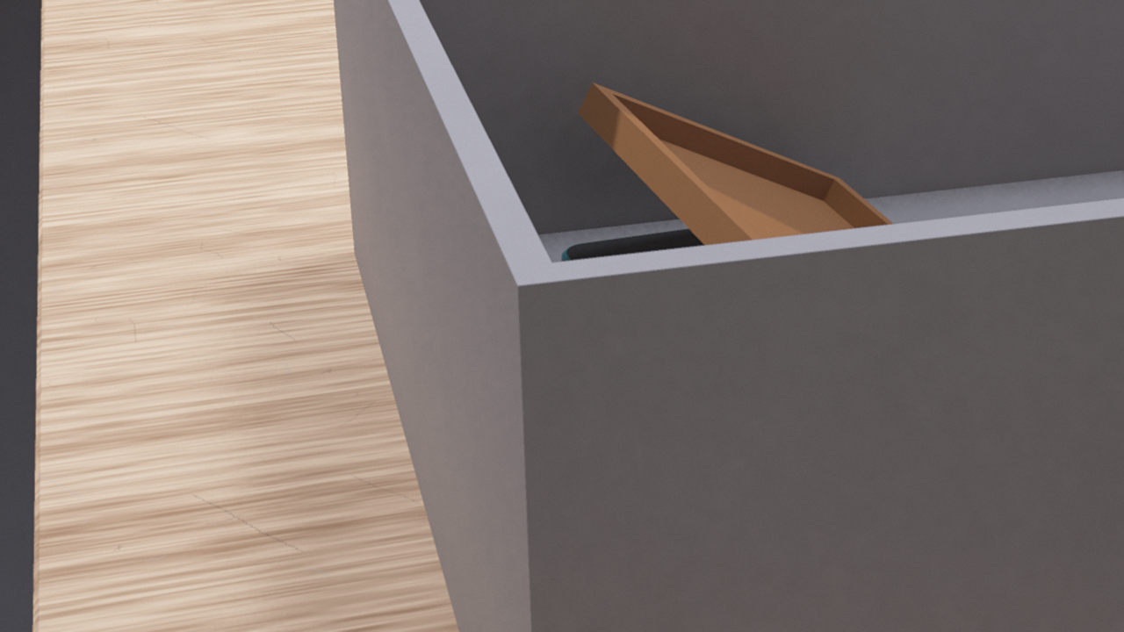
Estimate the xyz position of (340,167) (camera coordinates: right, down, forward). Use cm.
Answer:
(-10.5, -7.1, 87.1)

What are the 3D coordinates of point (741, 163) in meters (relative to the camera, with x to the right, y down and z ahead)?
(0.074, -0.063, 0.755)

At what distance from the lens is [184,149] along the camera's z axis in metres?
0.896

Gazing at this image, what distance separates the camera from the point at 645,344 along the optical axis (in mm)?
367

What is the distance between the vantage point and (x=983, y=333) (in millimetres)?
383

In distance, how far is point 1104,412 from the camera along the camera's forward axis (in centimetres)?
39.9

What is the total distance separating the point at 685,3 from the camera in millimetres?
755

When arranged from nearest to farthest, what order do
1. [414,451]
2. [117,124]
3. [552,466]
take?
[552,466]
[414,451]
[117,124]

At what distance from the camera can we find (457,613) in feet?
1.758

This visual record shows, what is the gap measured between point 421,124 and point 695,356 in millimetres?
141

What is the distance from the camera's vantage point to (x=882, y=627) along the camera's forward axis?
41.2 centimetres

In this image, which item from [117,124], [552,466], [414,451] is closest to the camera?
[552,466]

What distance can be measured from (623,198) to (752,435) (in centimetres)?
41.3

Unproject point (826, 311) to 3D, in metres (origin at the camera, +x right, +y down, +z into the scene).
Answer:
(0.054, -0.001, 0.373)

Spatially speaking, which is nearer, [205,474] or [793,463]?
[793,463]

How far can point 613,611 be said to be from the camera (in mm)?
394

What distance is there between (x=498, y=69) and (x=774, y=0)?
0.391 feet

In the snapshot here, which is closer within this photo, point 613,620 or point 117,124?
point 613,620

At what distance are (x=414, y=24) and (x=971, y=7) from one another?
1.164 feet

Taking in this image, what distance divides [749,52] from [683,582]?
0.415 meters

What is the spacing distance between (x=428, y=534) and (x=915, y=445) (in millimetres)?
231

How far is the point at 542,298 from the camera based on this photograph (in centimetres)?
35.8

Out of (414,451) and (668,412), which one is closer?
(668,412)
